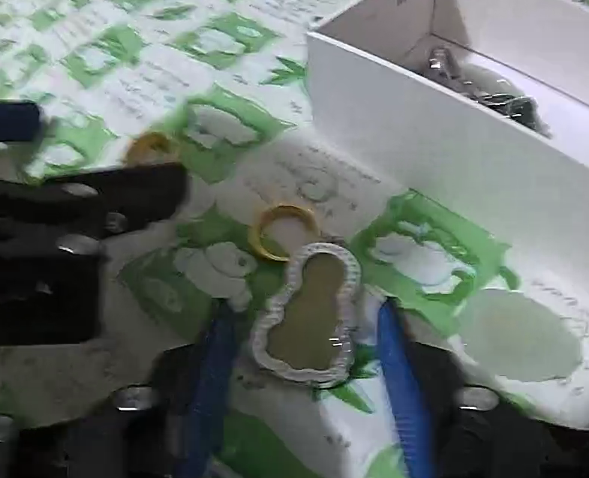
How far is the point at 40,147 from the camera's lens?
176 millimetres

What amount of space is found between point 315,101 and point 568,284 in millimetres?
106

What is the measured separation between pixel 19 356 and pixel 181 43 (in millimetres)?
162

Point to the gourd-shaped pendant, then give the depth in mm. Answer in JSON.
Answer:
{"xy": [308, 316], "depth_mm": 128}

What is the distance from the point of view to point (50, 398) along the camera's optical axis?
11.6 centimetres

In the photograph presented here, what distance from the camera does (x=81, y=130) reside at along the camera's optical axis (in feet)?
0.587

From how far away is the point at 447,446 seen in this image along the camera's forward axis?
67 millimetres

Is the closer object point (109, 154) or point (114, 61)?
point (109, 154)

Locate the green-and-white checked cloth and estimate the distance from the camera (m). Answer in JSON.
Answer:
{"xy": [233, 23], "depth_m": 0.219}

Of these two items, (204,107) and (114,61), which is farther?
(114,61)

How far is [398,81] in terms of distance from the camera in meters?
0.124

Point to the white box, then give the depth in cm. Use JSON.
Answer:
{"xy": [533, 188], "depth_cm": 11.6}

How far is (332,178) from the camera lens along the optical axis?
156mm

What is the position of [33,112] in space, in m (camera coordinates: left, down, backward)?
(0.116, -0.053, -0.176)

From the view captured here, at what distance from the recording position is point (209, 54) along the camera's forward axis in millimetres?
202

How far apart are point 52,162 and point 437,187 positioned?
0.149m

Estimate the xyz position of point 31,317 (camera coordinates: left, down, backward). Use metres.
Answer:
(0.051, 0.016, -0.079)

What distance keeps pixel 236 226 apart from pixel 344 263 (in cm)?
3.7

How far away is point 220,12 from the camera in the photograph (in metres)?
0.226

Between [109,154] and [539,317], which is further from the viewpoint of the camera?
[109,154]

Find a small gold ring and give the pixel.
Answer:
(286,229)
